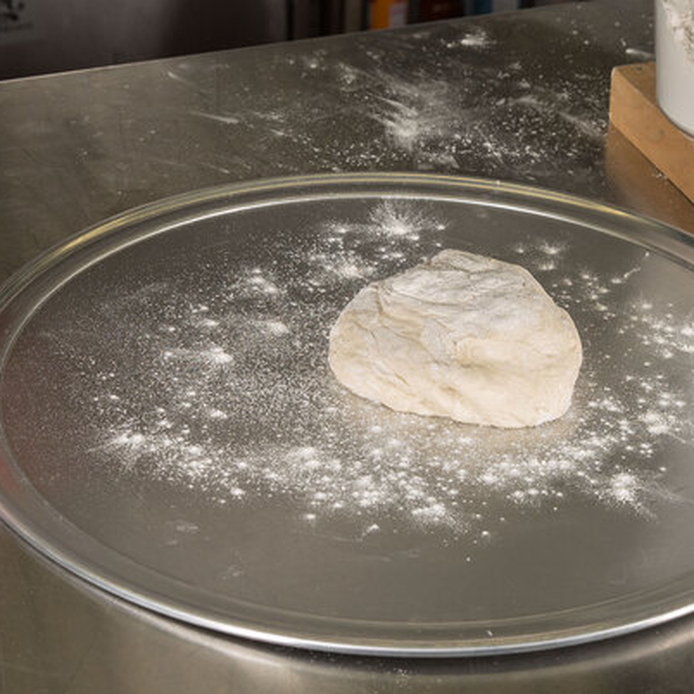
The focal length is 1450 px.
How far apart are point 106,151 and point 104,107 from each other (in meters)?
0.07

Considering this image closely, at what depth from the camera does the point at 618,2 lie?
52.6 inches

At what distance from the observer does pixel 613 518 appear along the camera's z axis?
2.38ft

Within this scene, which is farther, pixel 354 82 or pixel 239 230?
pixel 354 82

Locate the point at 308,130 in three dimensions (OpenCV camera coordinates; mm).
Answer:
(-29, -164, 1111)

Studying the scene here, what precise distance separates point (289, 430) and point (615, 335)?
0.71ft

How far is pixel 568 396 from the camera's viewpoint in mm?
805

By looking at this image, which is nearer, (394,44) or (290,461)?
(290,461)

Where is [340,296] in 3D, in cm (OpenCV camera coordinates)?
(0, -3, 90)

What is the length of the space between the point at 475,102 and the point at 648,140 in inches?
6.0

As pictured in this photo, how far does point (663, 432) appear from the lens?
79 cm

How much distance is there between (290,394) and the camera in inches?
32.1

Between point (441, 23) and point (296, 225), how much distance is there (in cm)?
39

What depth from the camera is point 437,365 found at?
811 millimetres

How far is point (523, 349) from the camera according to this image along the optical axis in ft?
2.68

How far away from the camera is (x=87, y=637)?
666mm

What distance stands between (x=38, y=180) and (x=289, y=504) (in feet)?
1.36

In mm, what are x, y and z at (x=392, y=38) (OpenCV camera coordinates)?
(40, -264, 1256)

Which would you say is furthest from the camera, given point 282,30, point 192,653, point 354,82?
point 282,30

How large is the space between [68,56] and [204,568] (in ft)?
3.37

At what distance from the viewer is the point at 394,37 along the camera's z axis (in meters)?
1.26

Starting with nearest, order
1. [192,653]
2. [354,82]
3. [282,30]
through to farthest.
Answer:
[192,653] < [354,82] < [282,30]
